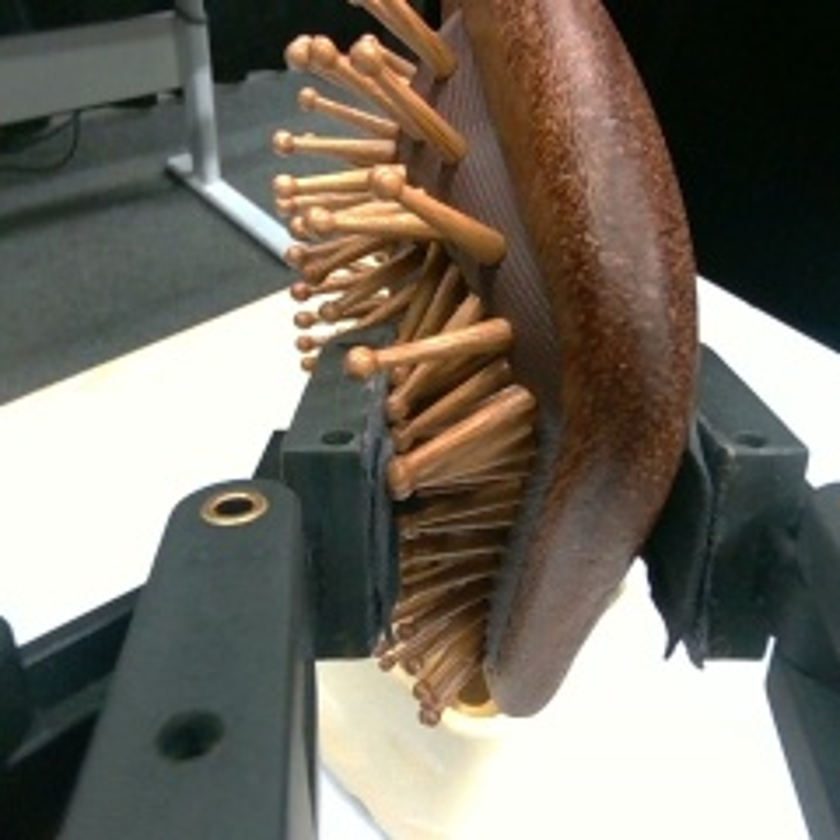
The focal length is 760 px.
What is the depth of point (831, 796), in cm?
7.1
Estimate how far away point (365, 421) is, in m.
0.084
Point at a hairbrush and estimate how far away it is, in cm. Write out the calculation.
Location: (488, 225)
Edge pixels: (349, 372), (694, 318)
Apparent size = sqrt((694 - 349)^2 + (372 - 318)^2) = 349 px
Real size: about 4.1 cm
Distance = focal length * real size / apparent size = 760 * 4.1 / 349 = 8.9 cm
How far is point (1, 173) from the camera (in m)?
1.721
